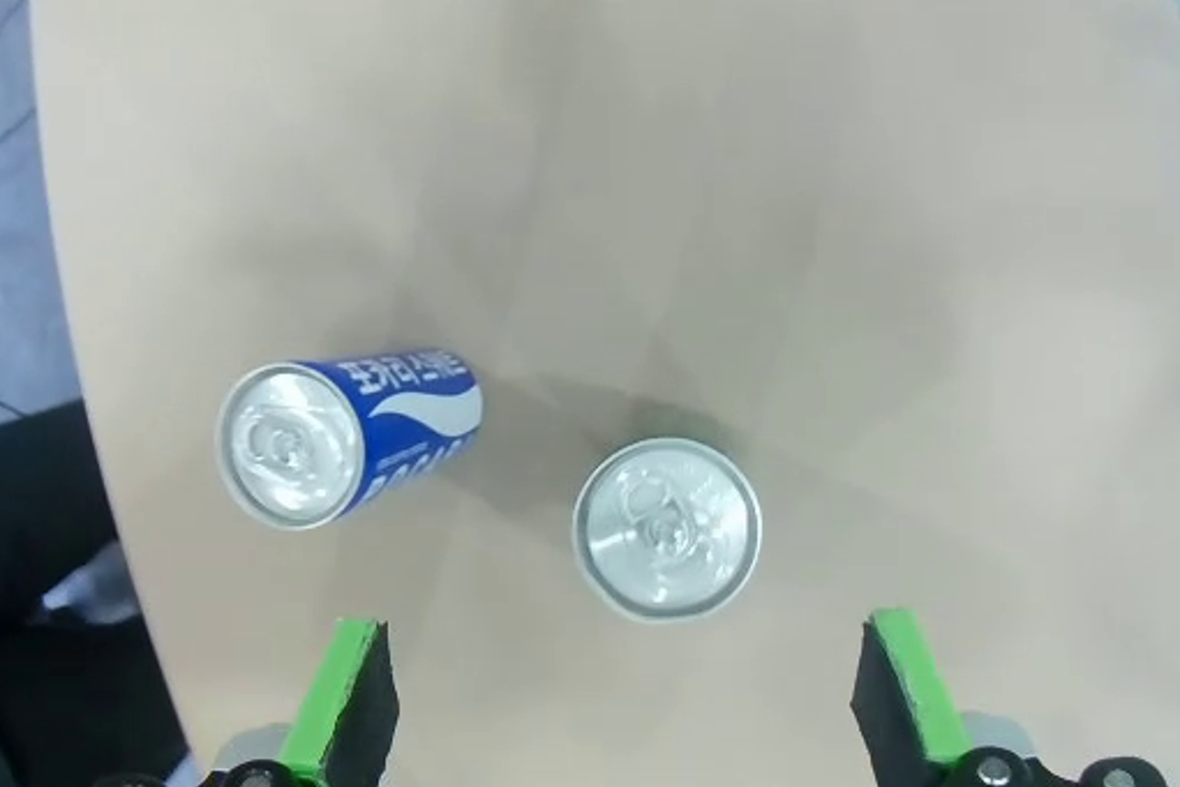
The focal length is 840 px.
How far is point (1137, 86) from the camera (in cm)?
30.1
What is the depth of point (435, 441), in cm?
31.1
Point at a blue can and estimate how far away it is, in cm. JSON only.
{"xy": [317, 437], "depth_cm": 24.9}
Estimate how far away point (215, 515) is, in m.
0.40
